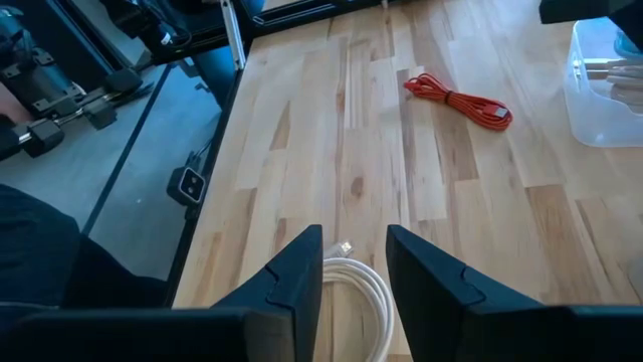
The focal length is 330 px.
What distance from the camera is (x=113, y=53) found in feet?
8.47

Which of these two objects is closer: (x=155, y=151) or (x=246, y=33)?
(x=246, y=33)

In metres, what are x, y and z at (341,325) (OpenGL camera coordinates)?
(0.015, -0.158, -0.355)

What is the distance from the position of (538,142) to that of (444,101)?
134mm

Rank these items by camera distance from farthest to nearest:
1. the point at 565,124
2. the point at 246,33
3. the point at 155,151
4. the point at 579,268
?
the point at 155,151, the point at 246,33, the point at 565,124, the point at 579,268

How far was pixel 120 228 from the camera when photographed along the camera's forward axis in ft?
6.09

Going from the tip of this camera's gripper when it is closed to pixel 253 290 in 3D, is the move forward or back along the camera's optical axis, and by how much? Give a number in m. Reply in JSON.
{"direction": "back", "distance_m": 0.045}

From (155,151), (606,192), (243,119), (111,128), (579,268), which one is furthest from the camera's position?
(111,128)

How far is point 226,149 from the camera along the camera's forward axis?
57.4cm

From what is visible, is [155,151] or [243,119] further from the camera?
[155,151]

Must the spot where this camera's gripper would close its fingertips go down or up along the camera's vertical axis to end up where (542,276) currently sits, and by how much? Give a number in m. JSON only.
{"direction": "down", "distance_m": 0.076}

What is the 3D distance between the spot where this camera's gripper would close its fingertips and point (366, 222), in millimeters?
308

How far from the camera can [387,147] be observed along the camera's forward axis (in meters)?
0.47

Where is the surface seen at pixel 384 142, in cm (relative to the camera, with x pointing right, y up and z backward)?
(8.3, 5.6, -47.5)

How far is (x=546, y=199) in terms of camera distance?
0.36 meters

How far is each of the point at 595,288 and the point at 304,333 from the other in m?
0.35

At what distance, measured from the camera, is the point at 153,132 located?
228.0cm

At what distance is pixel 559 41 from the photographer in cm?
47.6

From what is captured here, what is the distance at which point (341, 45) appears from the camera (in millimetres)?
639

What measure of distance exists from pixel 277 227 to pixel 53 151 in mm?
3029

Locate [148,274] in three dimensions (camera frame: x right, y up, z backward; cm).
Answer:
(-88.9, -46.3, -160.6)

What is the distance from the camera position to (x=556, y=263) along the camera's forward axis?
323mm

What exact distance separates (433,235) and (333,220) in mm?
127

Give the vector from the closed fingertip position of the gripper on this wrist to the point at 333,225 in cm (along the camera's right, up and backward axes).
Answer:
(-0.3, -4.0, -31.7)

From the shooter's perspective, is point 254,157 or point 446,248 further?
point 254,157

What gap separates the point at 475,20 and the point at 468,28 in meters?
0.02

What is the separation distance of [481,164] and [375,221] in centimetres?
15.2
